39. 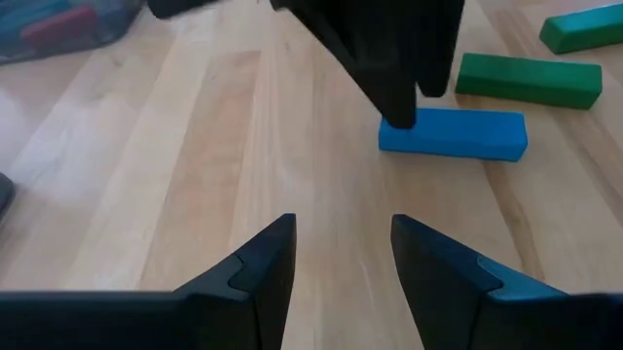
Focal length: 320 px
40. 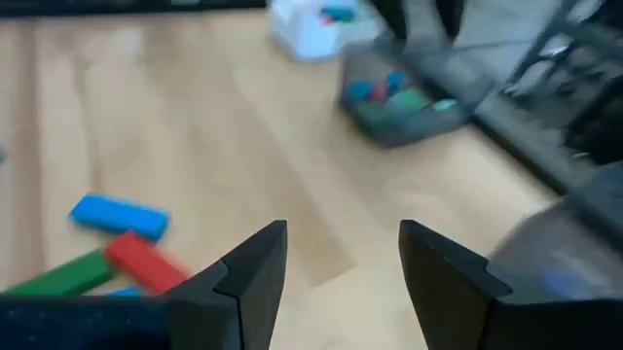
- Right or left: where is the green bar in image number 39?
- Right.
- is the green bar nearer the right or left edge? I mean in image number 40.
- Left.
